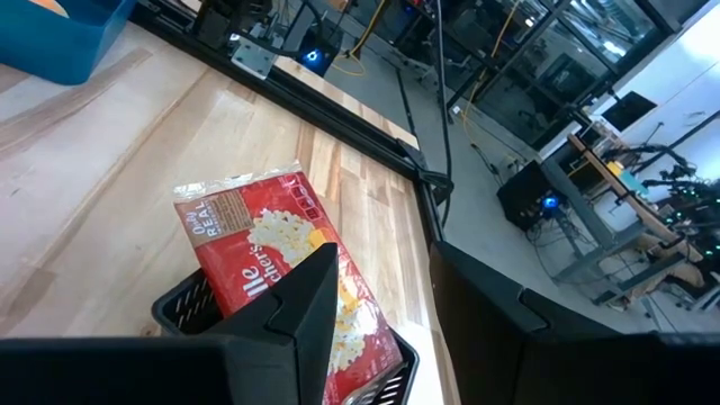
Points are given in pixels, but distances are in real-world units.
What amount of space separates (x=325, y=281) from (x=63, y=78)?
36.8 centimetres

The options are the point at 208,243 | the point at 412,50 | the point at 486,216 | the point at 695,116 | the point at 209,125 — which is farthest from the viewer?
the point at 412,50

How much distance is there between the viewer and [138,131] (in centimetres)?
33.8

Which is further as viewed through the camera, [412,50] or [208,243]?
[412,50]

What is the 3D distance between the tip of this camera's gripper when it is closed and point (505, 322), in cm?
4.7

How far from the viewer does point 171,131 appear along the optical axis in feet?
1.191

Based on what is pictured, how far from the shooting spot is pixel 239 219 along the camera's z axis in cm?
23.2

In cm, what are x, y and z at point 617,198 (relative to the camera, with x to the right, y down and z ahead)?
(212.5, -2.4, 298.8)

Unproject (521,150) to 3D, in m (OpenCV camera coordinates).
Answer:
(2.110, -0.665, 4.741)

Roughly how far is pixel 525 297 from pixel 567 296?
132.09 inches

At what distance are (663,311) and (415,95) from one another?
333.5 centimetres

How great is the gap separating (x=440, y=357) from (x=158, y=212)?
0.295 metres

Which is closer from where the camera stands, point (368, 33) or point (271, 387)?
point (271, 387)

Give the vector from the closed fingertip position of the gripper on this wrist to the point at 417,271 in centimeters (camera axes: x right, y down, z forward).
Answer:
(6.2, 6.7, 33.9)

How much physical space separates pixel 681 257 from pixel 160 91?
11.639 feet

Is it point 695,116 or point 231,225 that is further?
point 695,116

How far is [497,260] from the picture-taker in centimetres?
267.1

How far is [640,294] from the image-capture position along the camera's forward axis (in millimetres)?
3071

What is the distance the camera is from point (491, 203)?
3.410 meters

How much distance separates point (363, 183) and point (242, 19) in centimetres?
26.8

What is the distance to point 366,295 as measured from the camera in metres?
0.267

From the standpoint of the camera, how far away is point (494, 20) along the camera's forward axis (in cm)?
387.1

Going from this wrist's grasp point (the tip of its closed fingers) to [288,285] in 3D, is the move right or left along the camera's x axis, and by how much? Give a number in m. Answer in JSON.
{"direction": "left", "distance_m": 0.025}

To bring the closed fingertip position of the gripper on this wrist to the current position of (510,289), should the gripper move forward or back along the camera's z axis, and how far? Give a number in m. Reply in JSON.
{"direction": "back", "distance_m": 0.034}

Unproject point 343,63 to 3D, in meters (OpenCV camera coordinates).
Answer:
(-0.147, -1.343, 3.567)

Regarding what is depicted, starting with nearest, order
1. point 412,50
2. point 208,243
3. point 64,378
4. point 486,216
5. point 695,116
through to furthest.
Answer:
1. point 64,378
2. point 208,243
3. point 486,216
4. point 695,116
5. point 412,50

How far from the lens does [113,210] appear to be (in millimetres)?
270
